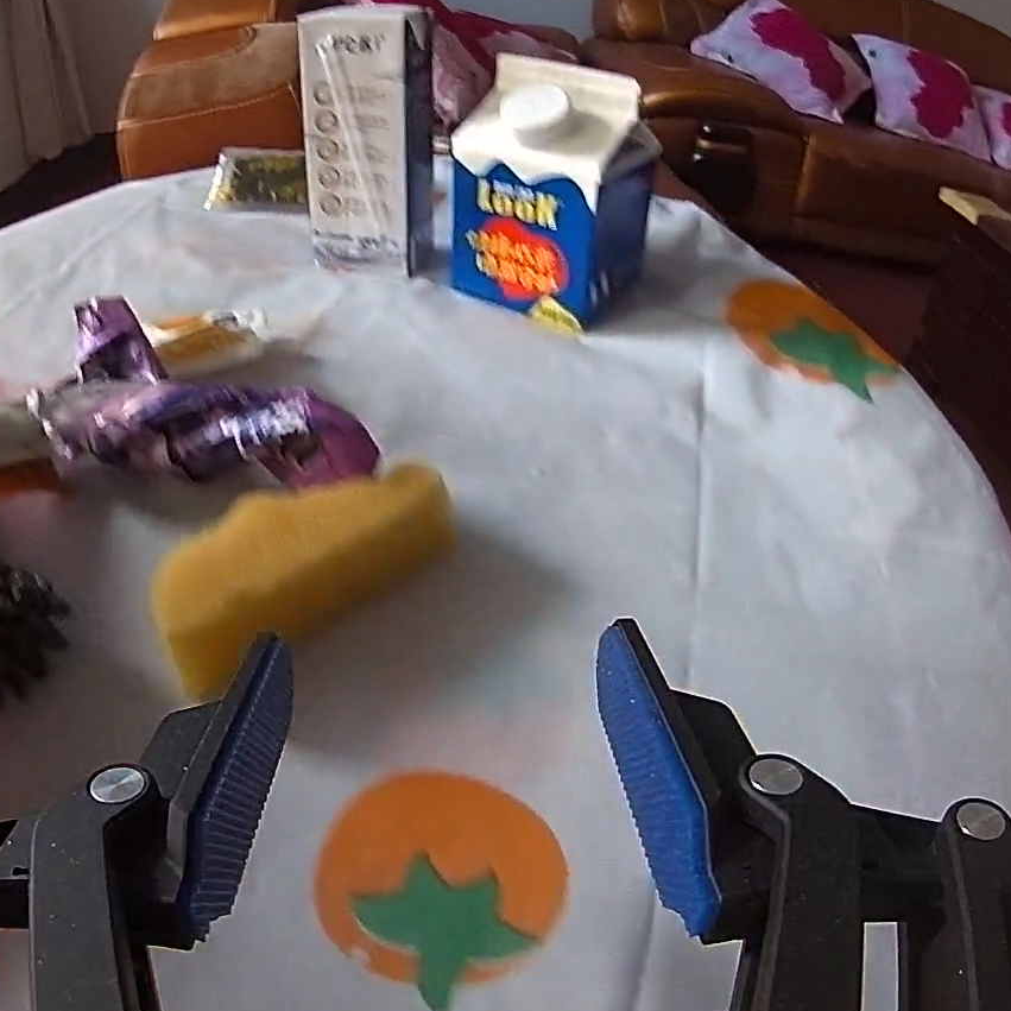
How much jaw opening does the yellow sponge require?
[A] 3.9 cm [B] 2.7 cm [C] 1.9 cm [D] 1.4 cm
[A] 3.9 cm
